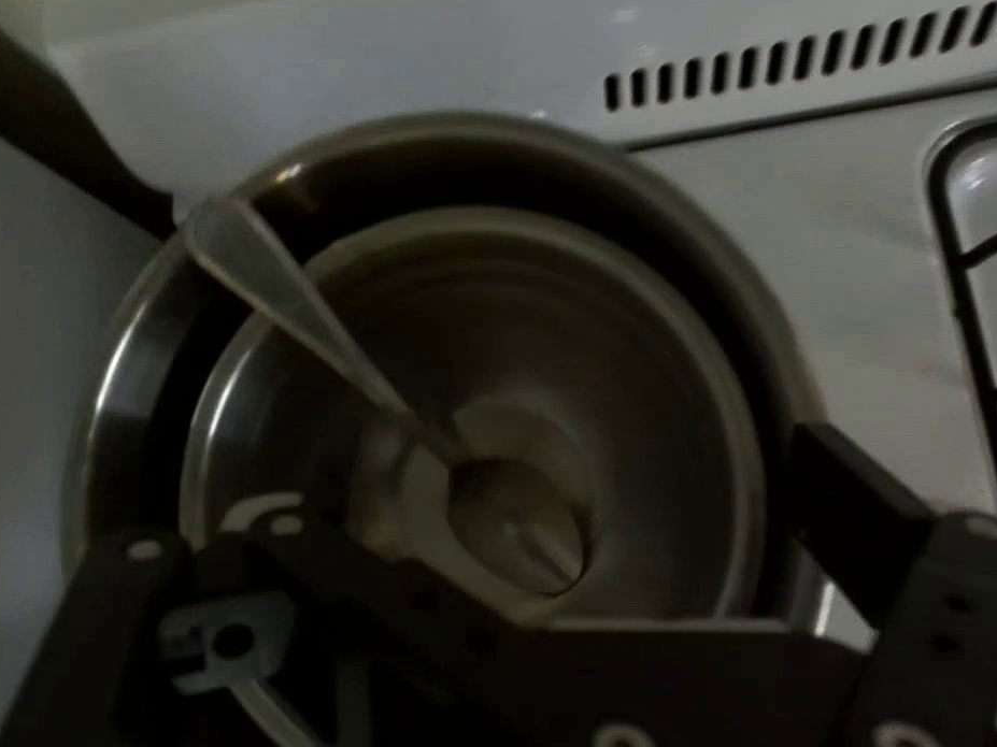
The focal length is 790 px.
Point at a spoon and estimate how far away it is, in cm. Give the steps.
Pixel: (516, 530)
Edges: (198, 205), (574, 581)
Span in pixels = sqrt((574 - 198)**2 + (581 - 205)**2) = 532 px
Physical span ~ 19.0 cm
Depth = focal length * physical span / span in pixels = 790 * 19.0 / 532 = 28.2 cm
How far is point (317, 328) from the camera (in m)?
0.258
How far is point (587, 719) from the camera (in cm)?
7.1
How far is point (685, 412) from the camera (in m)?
0.241
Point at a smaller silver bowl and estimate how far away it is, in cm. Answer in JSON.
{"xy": [526, 331], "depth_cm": 27.3}
